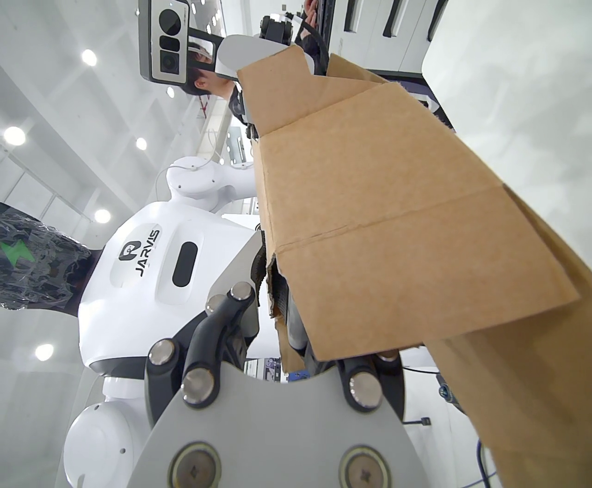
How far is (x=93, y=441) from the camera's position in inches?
10.25

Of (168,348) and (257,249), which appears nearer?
(168,348)

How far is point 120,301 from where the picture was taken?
29.4 centimetres

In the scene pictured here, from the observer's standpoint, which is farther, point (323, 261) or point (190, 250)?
point (190, 250)

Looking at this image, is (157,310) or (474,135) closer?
(157,310)

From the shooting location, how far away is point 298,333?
0.248ft

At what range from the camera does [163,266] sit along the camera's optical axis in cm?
30.6

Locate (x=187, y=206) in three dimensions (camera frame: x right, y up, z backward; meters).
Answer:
(-0.174, 0.058, -0.400)

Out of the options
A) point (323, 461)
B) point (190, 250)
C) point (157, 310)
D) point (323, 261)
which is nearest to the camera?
point (323, 461)

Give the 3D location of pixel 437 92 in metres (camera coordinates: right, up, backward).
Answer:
(0.328, 0.313, -0.441)

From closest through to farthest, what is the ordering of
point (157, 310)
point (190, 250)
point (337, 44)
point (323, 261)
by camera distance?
1. point (323, 261)
2. point (157, 310)
3. point (190, 250)
4. point (337, 44)

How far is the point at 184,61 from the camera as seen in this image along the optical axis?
0.190 meters

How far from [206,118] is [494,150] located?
21.943 ft

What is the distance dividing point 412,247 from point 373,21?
36.17 inches

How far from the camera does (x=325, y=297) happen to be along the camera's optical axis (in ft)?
0.217

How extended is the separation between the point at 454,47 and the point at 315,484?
0.634m

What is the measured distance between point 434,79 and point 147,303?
685 mm

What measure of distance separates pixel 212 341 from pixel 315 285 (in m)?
0.034

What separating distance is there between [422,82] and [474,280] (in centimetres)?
105.5

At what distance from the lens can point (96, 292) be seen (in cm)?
31.5

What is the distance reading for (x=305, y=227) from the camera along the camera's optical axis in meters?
0.075

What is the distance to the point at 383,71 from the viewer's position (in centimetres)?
76.0

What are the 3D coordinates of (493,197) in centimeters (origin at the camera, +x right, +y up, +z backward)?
(6.3, 1.3, -6.2)
